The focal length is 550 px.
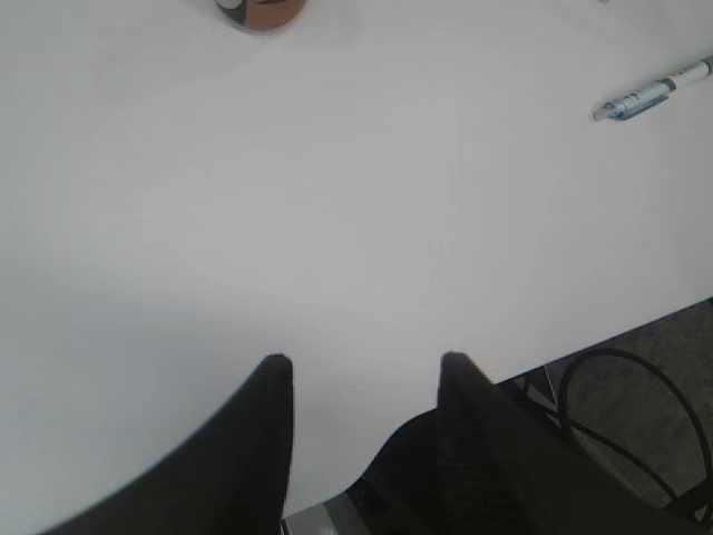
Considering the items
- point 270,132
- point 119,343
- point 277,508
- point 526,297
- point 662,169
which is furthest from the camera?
point 662,169

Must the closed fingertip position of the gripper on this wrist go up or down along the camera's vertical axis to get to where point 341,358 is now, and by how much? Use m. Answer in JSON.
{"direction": "down", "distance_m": 0.032}

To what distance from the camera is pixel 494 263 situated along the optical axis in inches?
13.52

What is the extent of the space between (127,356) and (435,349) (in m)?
0.173

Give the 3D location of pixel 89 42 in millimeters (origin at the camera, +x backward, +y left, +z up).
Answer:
(-301, 146, 112)

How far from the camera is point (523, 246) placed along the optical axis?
0.349 m

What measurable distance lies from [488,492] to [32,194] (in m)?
0.286

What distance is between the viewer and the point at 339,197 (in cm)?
32.4

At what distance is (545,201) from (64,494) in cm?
32.0

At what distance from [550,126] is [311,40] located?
0.164 metres

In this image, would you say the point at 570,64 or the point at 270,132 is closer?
the point at 270,132

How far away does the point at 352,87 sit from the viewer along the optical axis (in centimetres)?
33.3

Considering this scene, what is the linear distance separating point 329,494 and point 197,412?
0.087 metres

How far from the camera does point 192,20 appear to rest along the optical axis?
0.314 meters

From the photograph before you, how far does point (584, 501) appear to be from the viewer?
67mm

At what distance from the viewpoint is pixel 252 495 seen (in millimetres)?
83

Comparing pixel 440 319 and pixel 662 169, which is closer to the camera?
pixel 440 319

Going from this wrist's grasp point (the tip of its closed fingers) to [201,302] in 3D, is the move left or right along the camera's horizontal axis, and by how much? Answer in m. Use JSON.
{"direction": "left", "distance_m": 0.088}

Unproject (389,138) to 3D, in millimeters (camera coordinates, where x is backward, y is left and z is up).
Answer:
(-335, -19, 67)

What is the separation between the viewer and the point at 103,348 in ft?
0.948

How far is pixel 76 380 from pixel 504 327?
24.4 centimetres

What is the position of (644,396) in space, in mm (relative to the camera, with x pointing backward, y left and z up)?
(-1113, -578, -296)

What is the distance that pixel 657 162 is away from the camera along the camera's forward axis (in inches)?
14.83

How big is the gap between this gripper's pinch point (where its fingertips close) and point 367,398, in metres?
0.206

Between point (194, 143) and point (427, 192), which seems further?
point (427, 192)

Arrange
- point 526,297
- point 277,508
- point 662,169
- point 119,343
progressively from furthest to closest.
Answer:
point 662,169, point 526,297, point 119,343, point 277,508

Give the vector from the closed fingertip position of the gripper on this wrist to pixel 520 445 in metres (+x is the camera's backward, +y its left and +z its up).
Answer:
(0.039, -0.022, 0.003)
